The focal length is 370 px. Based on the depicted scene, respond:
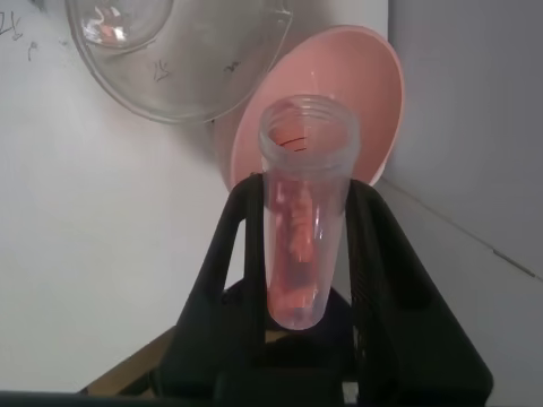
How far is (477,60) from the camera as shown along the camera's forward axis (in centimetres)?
27.6

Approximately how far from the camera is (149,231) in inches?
11.58

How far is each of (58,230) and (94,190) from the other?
1.45 inches

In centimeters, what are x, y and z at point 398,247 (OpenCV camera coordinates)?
(3.2, 1.1, 9.3)

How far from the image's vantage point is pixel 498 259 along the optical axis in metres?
0.369

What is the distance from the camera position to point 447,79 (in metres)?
0.308

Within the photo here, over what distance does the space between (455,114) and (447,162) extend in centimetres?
5.6

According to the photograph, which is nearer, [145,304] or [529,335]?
[145,304]

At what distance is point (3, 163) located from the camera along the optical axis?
21.1cm

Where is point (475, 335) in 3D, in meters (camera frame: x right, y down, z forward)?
(0.257, 0.166, 0.456)

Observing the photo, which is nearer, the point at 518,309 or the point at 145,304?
the point at 145,304

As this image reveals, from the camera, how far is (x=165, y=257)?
0.318 meters

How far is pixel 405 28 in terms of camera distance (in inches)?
12.40

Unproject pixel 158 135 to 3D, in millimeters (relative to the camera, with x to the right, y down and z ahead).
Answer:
(-78, -48, 257)

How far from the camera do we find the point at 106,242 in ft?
0.908

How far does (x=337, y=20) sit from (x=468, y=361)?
0.285 metres

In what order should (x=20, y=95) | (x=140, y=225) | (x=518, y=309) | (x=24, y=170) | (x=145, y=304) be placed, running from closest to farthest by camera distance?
(x=20, y=95) → (x=24, y=170) → (x=140, y=225) → (x=145, y=304) → (x=518, y=309)

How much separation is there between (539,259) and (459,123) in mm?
143

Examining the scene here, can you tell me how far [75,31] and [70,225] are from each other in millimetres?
126

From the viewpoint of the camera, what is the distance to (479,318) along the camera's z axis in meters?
0.436

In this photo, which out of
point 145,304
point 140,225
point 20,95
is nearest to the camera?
point 20,95

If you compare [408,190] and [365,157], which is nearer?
[365,157]

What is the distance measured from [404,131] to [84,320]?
0.353m
